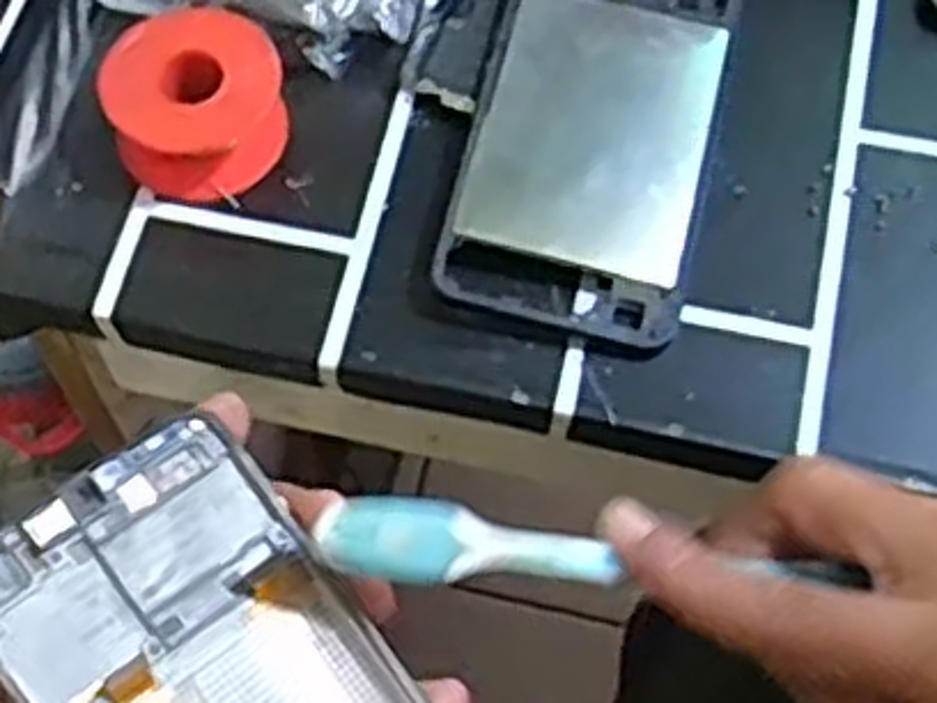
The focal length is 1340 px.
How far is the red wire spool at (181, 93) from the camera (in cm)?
41.4
